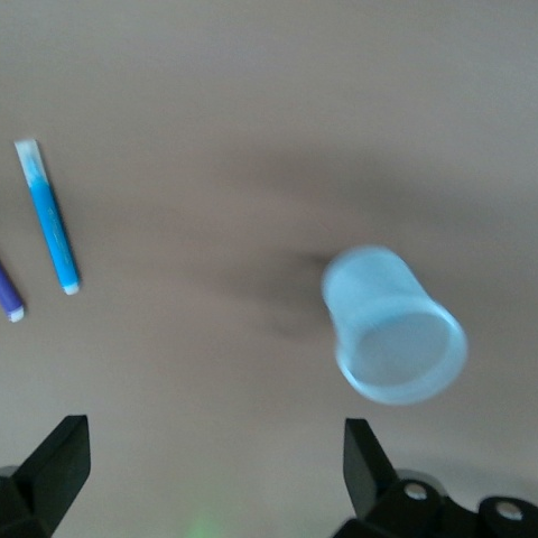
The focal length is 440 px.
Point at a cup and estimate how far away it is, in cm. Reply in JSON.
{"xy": [378, 285], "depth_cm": 33.8}
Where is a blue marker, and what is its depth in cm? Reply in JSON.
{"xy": [27, 148], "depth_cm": 33.5}
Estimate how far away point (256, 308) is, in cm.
40.4
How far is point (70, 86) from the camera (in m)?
0.318
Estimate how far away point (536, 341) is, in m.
0.424
